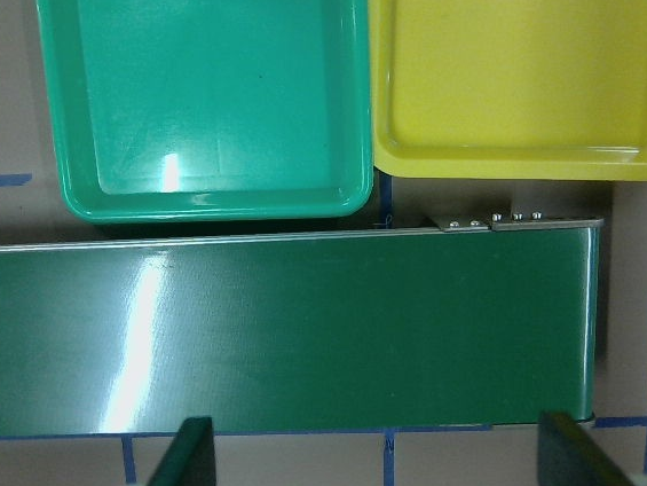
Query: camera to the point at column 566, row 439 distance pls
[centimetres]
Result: 13 centimeters
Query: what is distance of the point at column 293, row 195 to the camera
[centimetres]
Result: 43 centimeters
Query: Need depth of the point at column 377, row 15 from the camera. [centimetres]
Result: 39 centimeters
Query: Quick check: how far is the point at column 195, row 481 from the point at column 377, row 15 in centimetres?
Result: 35 centimeters
